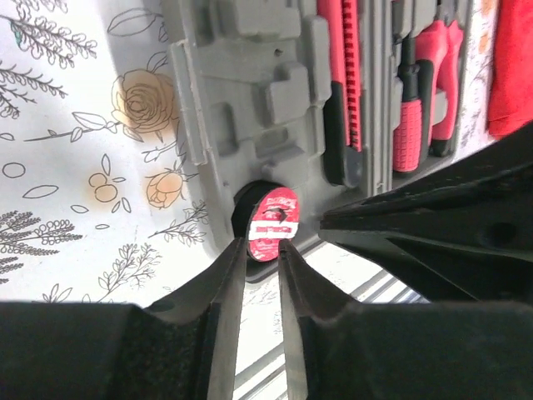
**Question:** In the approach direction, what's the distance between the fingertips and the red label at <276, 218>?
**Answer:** It's 0.026 m.

